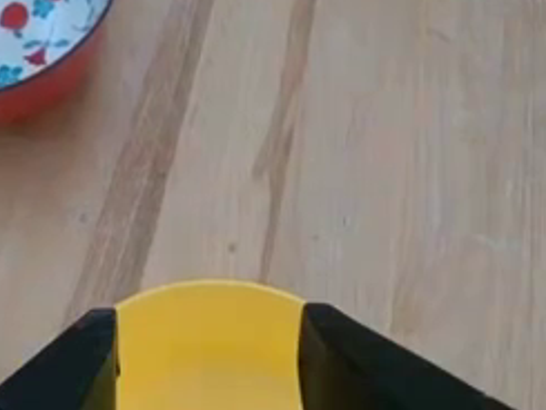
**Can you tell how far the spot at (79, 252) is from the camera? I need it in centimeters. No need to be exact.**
28 centimeters.

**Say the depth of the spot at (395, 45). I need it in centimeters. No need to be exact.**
33 centimeters.

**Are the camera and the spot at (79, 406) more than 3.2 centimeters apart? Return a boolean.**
True

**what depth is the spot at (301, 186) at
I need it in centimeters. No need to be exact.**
30 centimeters.

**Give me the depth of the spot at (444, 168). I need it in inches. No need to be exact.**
12 inches.

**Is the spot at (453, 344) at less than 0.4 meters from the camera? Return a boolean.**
True

